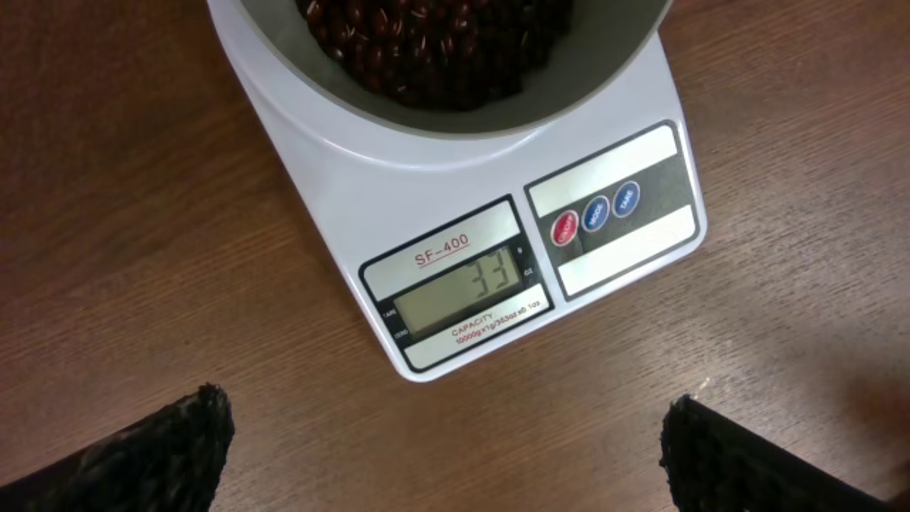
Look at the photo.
**Question:** What distance is the scale @ <488, 232> from the robot's fingertips? Answer in metres. Format: JSON
**Answer:** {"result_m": 0.104}

